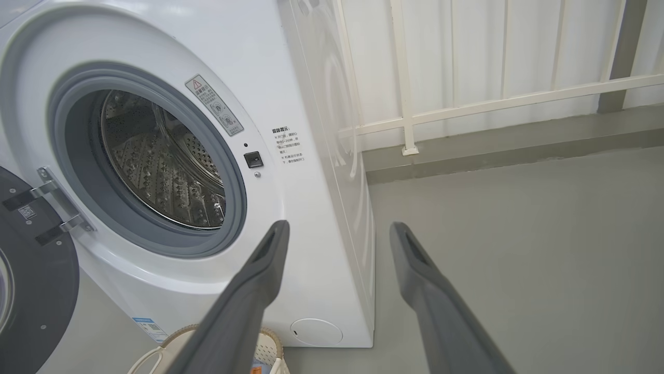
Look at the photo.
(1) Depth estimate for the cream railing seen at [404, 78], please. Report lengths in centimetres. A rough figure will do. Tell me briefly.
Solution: The cream railing seen at [404, 78] lies at roughly 98 centimetres from the camera.
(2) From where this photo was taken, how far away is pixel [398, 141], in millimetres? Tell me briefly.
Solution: The range from the camera to pixel [398, 141] is 1169 millimetres.
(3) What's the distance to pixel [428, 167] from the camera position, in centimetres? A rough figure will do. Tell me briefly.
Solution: In this image, the depth of pixel [428, 167] is roughly 105 centimetres.
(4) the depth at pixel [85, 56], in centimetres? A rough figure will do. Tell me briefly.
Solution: Pixel [85, 56] lies at roughly 30 centimetres from the camera.
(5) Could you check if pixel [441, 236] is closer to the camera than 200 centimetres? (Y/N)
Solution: Y
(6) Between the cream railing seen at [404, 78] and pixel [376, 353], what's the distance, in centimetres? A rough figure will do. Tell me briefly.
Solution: distance from the cream railing seen at [404, 78] to pixel [376, 353] is roughly 91 centimetres
